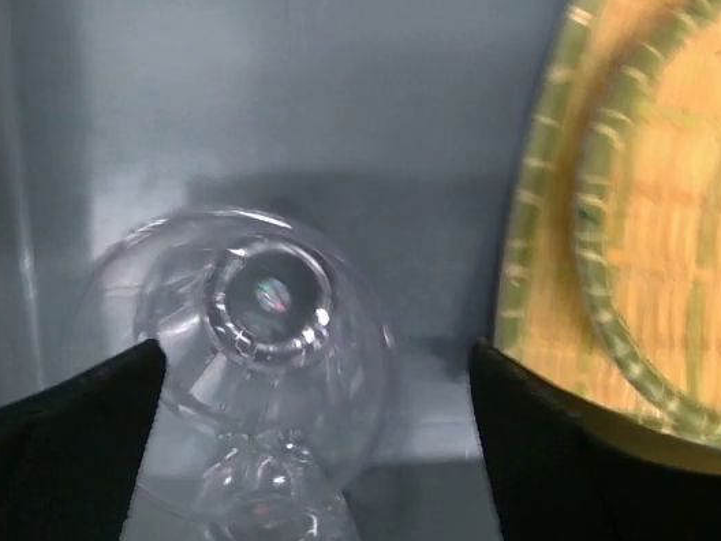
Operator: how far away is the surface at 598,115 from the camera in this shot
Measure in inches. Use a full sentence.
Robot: Along the camera's viewing axis, the surface at 598,115 is 7.6 in out.
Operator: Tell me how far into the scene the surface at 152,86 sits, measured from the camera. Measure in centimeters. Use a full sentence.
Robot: Along the camera's viewing axis, the surface at 152,86 is 20.8 cm out.
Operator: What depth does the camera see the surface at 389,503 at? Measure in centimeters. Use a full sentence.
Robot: From where the picture was taken, the surface at 389,503 is about 24.3 cm away.
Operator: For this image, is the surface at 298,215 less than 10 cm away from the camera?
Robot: no
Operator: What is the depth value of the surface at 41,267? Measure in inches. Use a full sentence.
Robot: Along the camera's viewing axis, the surface at 41,267 is 8.2 in out.
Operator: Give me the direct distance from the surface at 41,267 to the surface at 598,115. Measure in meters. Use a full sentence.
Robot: The distance of the surface at 41,267 from the surface at 598,115 is about 0.219 m.
